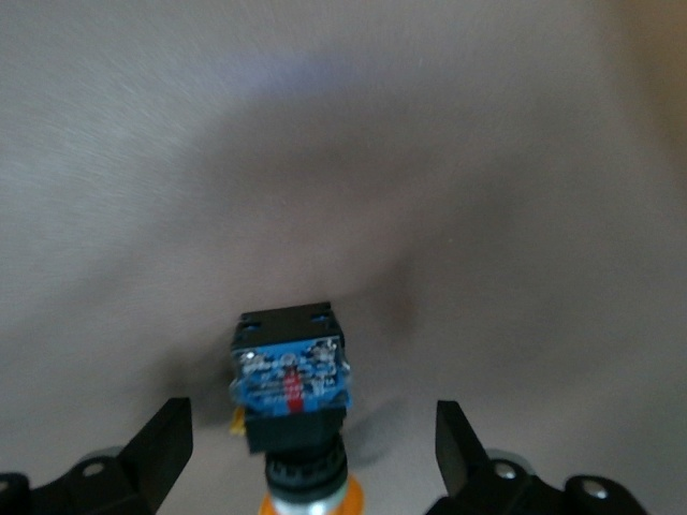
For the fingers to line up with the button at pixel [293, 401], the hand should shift 0.006 metres left.
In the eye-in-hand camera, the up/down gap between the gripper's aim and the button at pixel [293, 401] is 0.020 metres up.
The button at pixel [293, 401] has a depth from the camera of 0.128 metres.
